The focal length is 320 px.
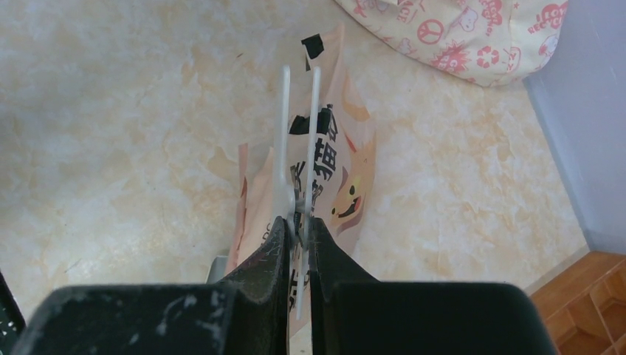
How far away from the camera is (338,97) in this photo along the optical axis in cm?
26.3

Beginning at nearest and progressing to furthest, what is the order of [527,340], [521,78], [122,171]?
[527,340] < [122,171] < [521,78]

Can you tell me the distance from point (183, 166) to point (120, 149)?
0.069 meters

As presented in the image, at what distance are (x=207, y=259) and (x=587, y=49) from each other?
55.0 cm

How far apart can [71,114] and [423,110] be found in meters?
0.427

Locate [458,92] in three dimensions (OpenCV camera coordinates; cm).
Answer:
(20.8, -12.6, 45.6)

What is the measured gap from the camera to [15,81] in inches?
13.12

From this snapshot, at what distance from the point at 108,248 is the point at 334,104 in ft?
0.954

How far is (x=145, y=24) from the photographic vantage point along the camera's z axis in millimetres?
365

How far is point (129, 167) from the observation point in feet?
1.161

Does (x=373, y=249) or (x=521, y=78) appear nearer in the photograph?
(x=373, y=249)

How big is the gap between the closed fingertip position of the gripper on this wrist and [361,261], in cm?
28.1

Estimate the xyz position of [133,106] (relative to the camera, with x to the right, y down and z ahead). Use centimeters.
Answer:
(-20.3, -8.3, 35.8)

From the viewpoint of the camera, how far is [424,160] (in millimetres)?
437

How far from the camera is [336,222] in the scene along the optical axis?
0.295m

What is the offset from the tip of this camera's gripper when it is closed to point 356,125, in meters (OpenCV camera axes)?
(0.044, -0.070, 0.144)

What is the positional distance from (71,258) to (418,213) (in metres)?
0.412

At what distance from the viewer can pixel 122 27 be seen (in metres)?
0.359

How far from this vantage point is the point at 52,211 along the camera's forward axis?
0.335 m

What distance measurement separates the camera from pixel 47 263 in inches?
13.02

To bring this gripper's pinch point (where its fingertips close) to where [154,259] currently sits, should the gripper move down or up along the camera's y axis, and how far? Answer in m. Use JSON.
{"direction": "down", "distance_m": 0.068}

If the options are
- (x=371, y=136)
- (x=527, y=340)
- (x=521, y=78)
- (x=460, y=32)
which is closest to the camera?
(x=527, y=340)

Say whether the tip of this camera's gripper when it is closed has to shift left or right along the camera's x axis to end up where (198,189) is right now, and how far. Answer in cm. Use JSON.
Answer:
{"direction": "left", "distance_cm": 12.8}

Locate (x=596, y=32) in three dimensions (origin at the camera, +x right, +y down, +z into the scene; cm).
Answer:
(35.6, -18.5, 39.6)

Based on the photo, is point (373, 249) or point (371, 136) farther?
point (373, 249)

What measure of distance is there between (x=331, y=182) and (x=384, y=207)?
0.644 feet

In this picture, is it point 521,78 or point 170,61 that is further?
point 521,78
